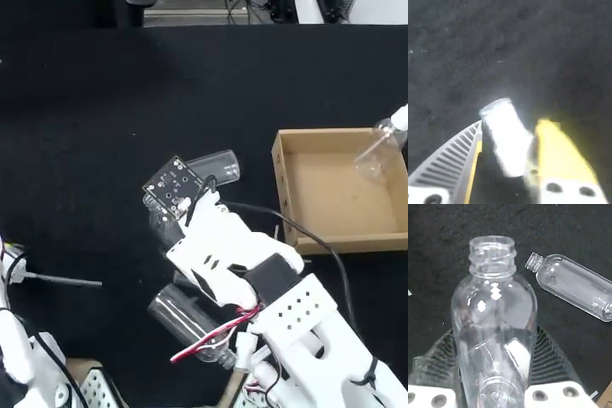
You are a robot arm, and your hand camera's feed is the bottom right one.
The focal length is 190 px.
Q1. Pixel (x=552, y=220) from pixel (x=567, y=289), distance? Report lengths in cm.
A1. 10.4 cm

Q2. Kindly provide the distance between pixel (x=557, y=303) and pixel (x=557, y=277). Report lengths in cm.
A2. 3.3 cm

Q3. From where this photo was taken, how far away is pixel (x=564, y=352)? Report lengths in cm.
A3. 23.4 cm

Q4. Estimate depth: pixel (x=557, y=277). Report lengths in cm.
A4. 23.3 cm

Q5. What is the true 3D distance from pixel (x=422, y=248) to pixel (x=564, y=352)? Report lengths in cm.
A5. 21.8 cm

